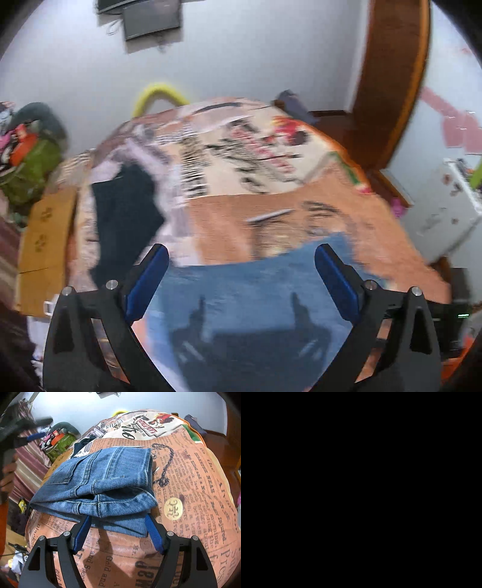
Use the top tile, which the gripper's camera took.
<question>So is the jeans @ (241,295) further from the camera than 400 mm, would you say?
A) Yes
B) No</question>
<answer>B) No</answer>
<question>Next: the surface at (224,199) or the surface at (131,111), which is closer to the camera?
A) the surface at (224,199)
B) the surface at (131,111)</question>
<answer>A) the surface at (224,199)</answer>
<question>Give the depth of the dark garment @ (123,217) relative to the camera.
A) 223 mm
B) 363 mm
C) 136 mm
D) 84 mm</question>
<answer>B) 363 mm</answer>
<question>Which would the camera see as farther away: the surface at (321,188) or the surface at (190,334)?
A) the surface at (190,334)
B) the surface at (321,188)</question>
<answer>B) the surface at (321,188)</answer>
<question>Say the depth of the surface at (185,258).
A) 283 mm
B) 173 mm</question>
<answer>A) 283 mm</answer>
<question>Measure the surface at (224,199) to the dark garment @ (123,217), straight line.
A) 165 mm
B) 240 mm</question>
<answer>B) 240 mm</answer>
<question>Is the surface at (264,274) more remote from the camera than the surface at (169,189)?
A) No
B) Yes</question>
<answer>A) No</answer>
